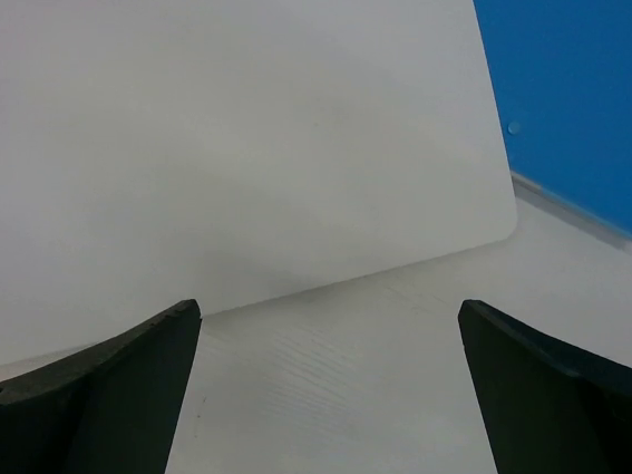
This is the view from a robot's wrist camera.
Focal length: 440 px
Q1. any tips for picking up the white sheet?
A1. grip it by an edge, gently

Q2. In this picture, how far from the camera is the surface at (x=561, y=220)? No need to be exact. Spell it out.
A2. Two hundred sixty-seven millimetres.

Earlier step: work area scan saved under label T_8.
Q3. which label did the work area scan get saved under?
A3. The work area scan was saved under label T_8.

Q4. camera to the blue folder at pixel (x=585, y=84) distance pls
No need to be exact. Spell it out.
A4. Two hundred fifty-eight millimetres.

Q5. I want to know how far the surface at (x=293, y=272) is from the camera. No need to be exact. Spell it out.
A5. Two hundred forty-four millimetres.

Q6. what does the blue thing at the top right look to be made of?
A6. plastic, by the look of it

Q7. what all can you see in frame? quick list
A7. white rounded-corner sheet, blue flat object, two black gripper fingers, pale surface

